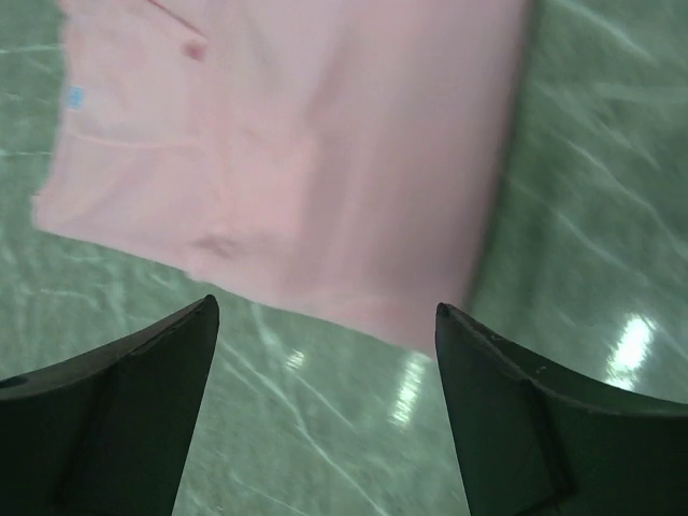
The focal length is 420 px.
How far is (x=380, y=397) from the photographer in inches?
10.10

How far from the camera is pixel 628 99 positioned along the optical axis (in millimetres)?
197

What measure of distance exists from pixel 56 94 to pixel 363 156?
317mm

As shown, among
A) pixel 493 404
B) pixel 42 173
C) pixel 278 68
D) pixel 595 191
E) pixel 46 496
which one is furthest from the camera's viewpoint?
pixel 42 173

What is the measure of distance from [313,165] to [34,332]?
0.344 meters

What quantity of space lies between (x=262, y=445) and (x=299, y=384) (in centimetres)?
5.7

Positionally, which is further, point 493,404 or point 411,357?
point 411,357

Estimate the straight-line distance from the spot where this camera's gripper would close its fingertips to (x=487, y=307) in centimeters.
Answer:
11.6

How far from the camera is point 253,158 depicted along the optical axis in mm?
273

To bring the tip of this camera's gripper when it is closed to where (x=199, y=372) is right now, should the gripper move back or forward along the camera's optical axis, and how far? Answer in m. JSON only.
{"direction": "back", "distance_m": 0.019}

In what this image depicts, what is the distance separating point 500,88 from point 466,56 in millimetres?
27

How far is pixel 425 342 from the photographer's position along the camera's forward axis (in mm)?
244

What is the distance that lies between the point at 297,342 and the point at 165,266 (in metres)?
0.130

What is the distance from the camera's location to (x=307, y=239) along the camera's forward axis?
0.271m

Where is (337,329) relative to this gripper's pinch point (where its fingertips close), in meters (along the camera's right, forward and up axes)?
(0.002, 0.119, -0.026)

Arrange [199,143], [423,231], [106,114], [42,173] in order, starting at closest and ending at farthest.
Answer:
1. [423,231]
2. [199,143]
3. [106,114]
4. [42,173]

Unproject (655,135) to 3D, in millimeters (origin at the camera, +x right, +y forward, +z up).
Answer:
(145, 193, 58)

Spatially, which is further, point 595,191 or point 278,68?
point 278,68

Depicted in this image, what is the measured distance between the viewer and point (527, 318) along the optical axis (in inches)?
8.65

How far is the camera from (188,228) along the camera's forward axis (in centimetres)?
31.2

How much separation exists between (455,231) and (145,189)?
24.1 cm

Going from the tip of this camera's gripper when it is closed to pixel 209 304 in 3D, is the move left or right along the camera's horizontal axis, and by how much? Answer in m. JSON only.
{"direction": "left", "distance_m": 0.039}

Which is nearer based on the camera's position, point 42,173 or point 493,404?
point 493,404

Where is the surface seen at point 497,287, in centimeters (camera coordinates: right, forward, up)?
(8.3, 22.6, -1.4)

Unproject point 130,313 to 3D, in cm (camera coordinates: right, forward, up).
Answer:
(-17.7, 34.9, -4.4)

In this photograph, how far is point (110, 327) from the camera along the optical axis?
36.0 cm

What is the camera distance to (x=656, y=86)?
19.2 centimetres
